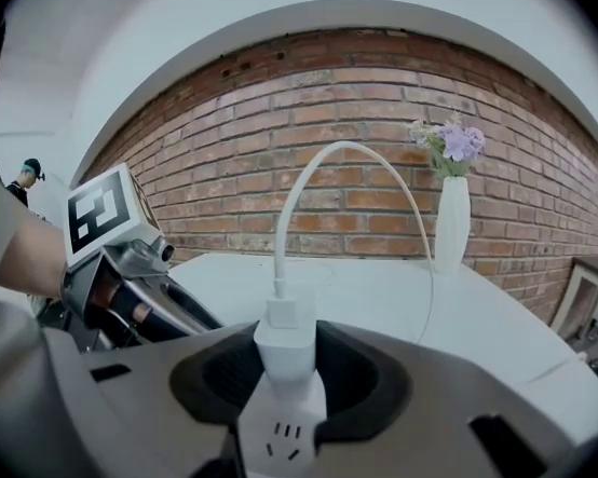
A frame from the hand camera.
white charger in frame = yep
